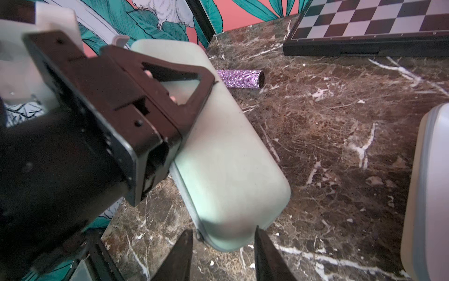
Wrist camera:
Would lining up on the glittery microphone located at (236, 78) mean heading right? Yes.
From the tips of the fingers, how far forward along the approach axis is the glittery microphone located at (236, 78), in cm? Approximately 34.5 cm.
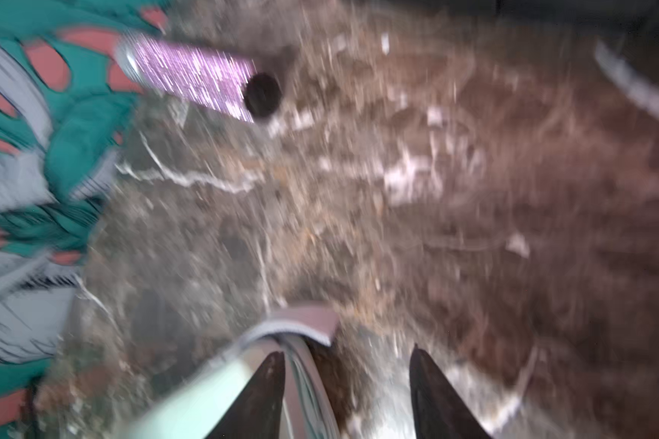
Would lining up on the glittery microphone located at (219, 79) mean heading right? No.
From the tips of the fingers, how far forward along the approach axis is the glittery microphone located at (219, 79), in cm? Approximately 15.3 cm.
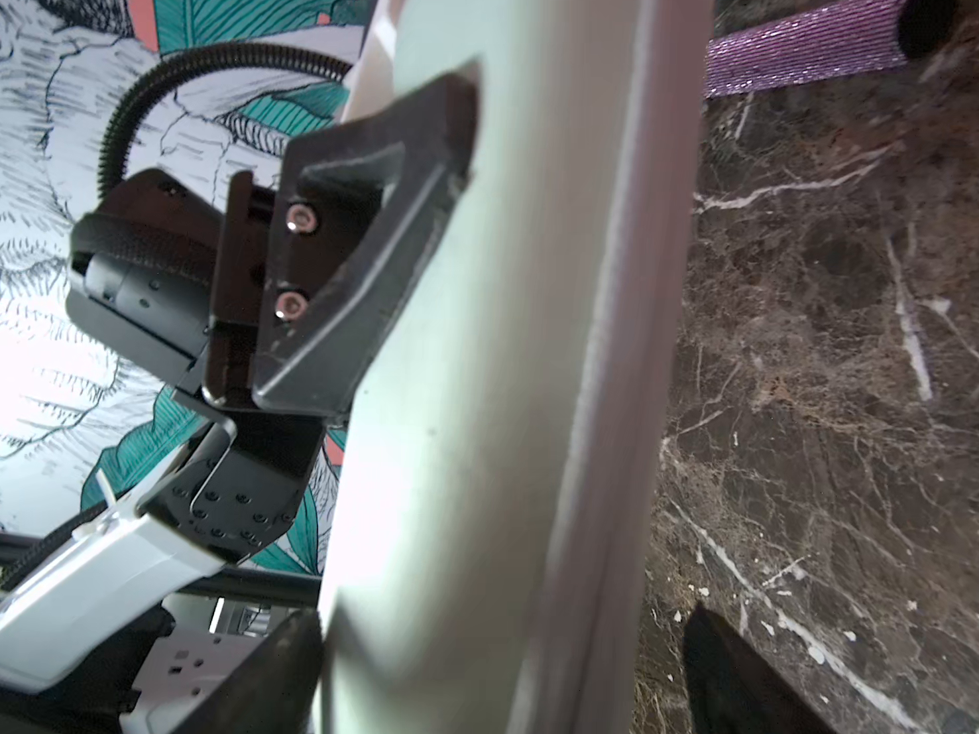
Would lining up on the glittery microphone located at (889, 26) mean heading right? Yes.
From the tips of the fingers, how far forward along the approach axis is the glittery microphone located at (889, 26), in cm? Approximately 21.8 cm.
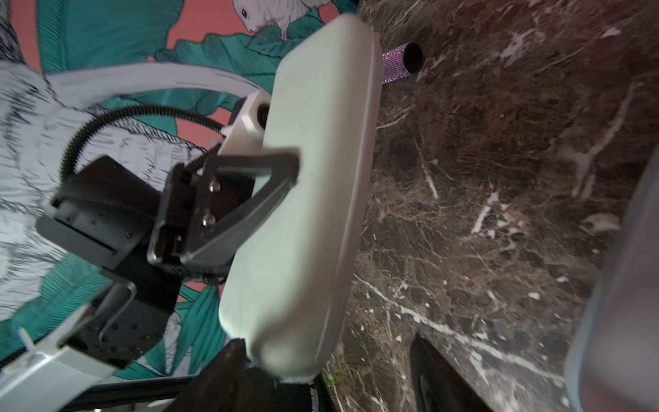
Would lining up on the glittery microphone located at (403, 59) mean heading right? Yes.
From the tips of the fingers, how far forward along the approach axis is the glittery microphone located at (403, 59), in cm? Approximately 28.9 cm.
